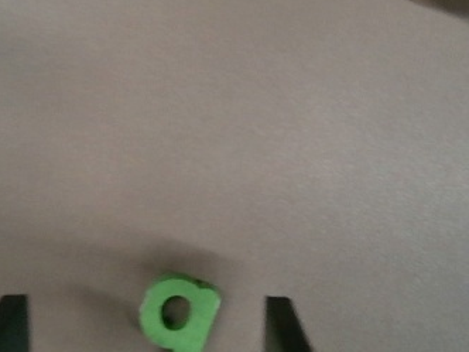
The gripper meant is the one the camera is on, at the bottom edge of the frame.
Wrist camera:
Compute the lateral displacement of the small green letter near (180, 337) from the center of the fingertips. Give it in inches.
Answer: Probably 0.4 in right.
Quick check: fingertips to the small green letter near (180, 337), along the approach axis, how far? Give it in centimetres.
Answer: 1.4 cm ahead.
